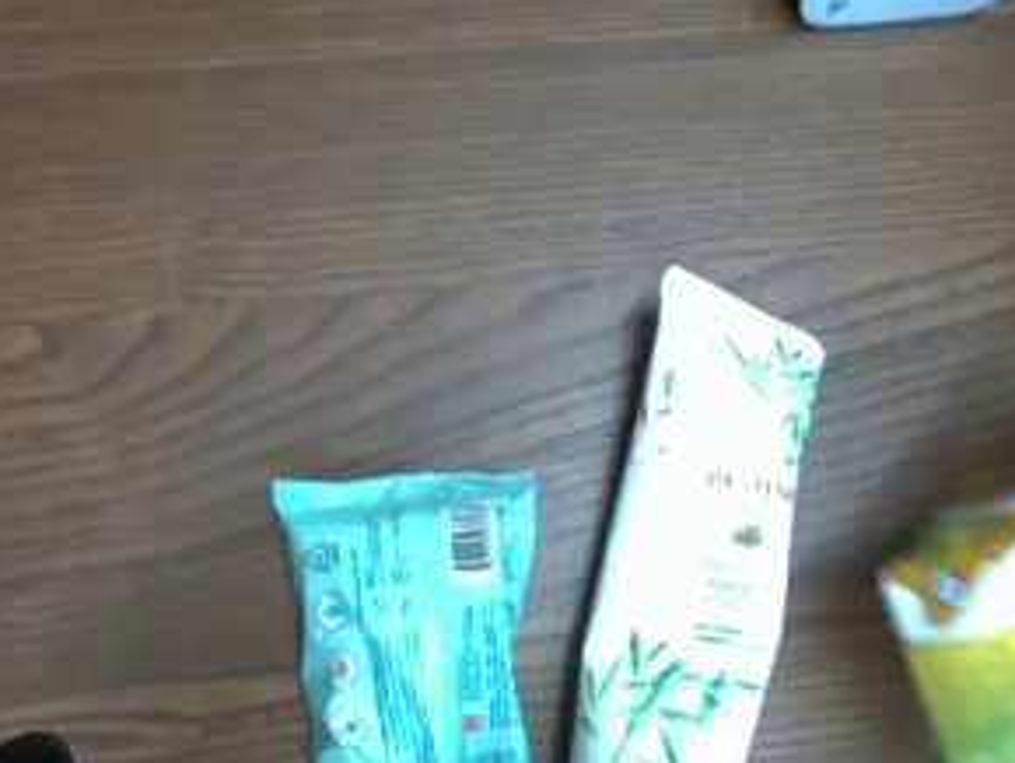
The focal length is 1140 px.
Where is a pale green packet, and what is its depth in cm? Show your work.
Location: (414, 547)
Opposite edges: (305, 692), (511, 678)
Span in pixels = √((511 - 305)² + (692 - 678)²) = 206 px
Physical span ≈ 6.5 cm
Depth = focal length × physical span / span in pixels = 1140 × 6.5 / 206 = 36.0 cm
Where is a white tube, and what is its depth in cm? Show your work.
Location: (684, 617)
Opposite edges: (597, 598), (778, 638)
Span in pixels = √((778 - 597)² + (638 - 598)²) = 185 px
Physical span ≈ 6.0 cm
Depth = focal length × physical span / span in pixels = 1140 × 6.0 / 185 = 37.0 cm
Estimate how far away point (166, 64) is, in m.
0.40
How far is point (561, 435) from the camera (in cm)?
40.3
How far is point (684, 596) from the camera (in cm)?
36.6
